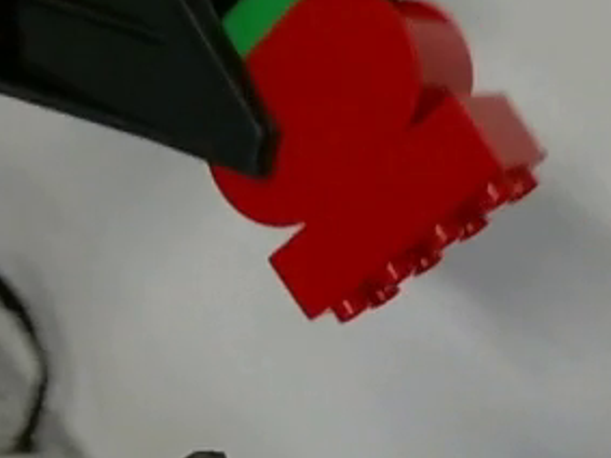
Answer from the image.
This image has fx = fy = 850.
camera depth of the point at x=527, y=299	13.6 in
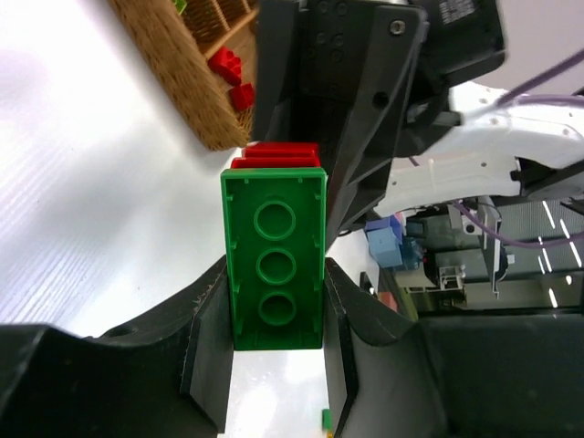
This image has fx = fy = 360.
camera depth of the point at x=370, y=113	6.8 in
